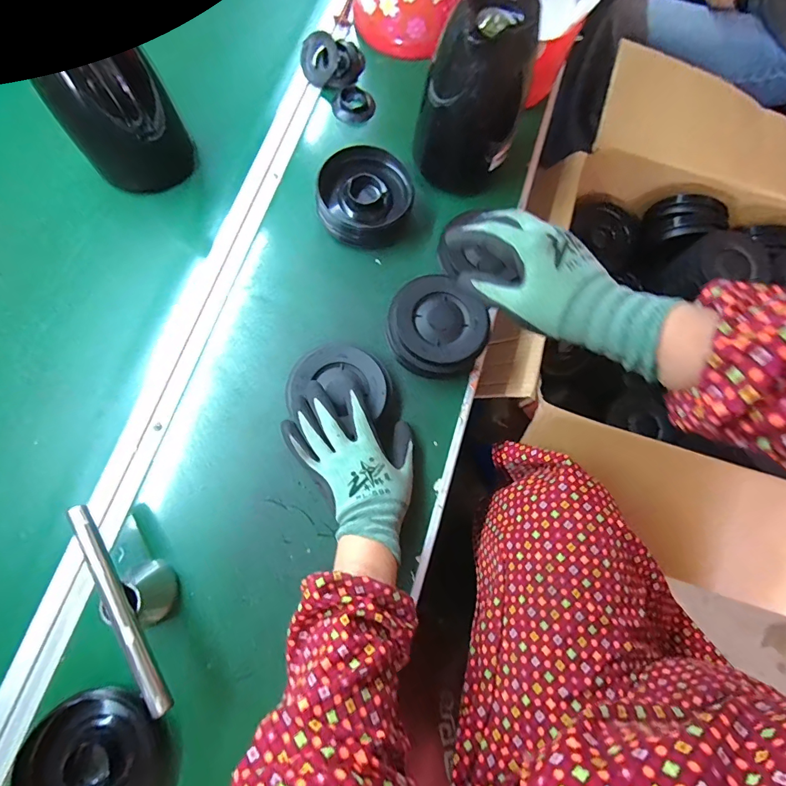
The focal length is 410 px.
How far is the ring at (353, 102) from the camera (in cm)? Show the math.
Opposite edges: (331, 105), (376, 105)
True size ≈ 6.5 cm
Size in the image = 376 - 331 = 45 px
Depth = focal length × true size / size in the image = 410 × 6.5 / 45 = 59.2 cm
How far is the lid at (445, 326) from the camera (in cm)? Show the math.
Opposite edges: (438, 274), (438, 378)
True size ≈ 12.7 cm
Size in the image = 378 - 274 = 104 px
Depth = focal length × true size / size in the image = 410 × 12.7 / 104 = 50.1 cm
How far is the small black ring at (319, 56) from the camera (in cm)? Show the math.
Opposite edges: (320, 30), (320, 88)
True size ≈ 8.2 cm
Size in the image = 88 - 30 = 58 px
Depth = focal length × true size / size in the image = 410 × 8.2 / 58 = 58.0 cm
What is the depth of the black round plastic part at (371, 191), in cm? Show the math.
Opposite edges: (365, 145), (365, 249)
True size ≈ 13.7 cm
Size in the image = 249 - 145 = 104 px
Depth = focal length × true size / size in the image = 410 × 13.7 / 104 = 54.0 cm
